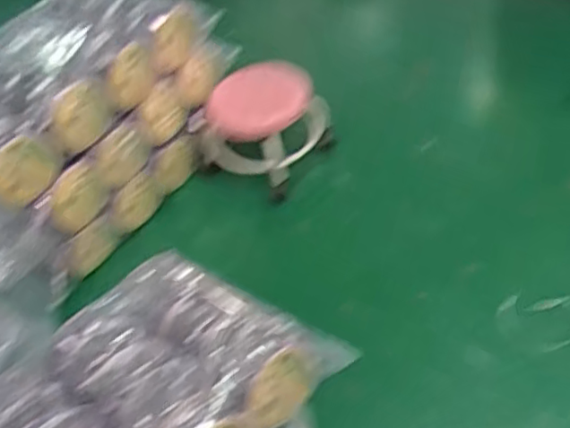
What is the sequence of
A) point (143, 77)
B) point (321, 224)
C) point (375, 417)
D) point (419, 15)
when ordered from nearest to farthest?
point (375, 417) < point (143, 77) < point (321, 224) < point (419, 15)

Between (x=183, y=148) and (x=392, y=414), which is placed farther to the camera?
(x=183, y=148)

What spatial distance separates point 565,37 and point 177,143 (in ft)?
4.392

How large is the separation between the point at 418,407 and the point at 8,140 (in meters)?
0.971

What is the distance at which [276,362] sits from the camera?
42.64 inches

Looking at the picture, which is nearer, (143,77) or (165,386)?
(165,386)

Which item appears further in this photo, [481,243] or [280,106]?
[280,106]

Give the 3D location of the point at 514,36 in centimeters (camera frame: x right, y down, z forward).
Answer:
(78.7, -60.8, 217.0)

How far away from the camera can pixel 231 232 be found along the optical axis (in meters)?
1.710

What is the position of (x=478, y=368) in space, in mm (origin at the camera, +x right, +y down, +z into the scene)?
(395, 315, 1306)

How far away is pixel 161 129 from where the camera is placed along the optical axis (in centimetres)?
165.1

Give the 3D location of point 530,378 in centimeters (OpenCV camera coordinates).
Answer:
(52.3, 35.0, 136.2)

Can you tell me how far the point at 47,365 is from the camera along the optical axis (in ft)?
3.627

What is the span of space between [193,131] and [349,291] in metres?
0.663

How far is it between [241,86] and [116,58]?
0.423 metres

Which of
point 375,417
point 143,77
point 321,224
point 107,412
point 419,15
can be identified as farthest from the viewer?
point 419,15

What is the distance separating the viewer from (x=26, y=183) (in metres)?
1.354

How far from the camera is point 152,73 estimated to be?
155.7 cm

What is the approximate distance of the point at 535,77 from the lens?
209.0cm

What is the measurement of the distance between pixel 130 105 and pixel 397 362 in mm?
840

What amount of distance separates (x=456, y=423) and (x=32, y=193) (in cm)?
99.6

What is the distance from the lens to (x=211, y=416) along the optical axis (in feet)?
3.340

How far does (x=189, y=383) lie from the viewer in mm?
1048
